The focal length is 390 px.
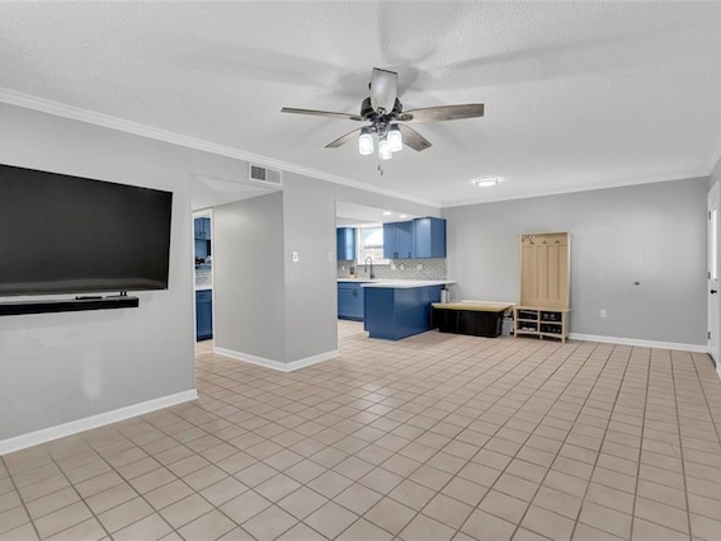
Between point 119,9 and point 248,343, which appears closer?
point 119,9

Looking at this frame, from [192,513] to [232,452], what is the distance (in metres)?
0.65

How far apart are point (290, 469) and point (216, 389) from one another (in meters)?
1.89

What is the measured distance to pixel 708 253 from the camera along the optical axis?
507 cm

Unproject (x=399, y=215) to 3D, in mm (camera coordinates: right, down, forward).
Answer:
(705, -1005, 7018)

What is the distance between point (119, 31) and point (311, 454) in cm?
274

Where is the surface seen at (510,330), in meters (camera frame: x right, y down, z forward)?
(2.66, 1.07, 6.81)

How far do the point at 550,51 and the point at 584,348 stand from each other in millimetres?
4662

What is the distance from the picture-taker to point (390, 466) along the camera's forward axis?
2.44 meters

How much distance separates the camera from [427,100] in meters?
2.85

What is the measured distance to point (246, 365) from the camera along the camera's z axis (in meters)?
4.92

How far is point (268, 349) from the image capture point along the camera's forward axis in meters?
4.78

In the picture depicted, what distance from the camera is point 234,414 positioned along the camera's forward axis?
3329mm

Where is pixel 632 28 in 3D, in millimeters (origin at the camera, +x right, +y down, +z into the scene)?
(1428, -1268, 2015)

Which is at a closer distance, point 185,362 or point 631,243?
point 185,362

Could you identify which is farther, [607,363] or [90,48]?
[607,363]

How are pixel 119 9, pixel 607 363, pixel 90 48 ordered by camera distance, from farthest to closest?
pixel 607 363
pixel 90 48
pixel 119 9

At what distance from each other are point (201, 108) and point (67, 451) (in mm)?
2666

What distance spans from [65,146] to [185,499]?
2.70 m

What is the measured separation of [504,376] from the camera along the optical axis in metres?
4.28

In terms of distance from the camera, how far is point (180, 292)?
3632 millimetres

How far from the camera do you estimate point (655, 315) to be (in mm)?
5553

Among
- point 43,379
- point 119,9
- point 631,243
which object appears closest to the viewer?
point 119,9
